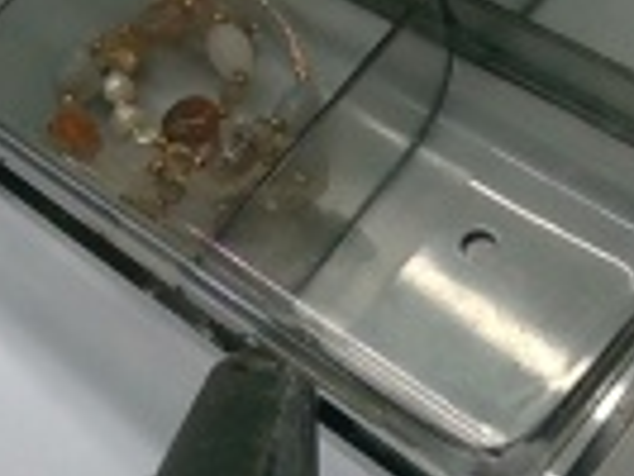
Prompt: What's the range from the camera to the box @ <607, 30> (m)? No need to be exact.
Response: Looks like 0.17 m.

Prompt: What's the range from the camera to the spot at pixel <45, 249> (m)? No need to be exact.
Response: Looks like 0.18 m.

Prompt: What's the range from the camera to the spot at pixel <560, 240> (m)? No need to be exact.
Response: Looks like 0.15 m.

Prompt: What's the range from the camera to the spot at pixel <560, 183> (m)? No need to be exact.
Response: Looks like 0.16 m.

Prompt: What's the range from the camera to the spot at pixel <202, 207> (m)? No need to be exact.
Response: Looks like 0.17 m.

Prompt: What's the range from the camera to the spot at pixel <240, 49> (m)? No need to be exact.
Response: Looks like 0.18 m.

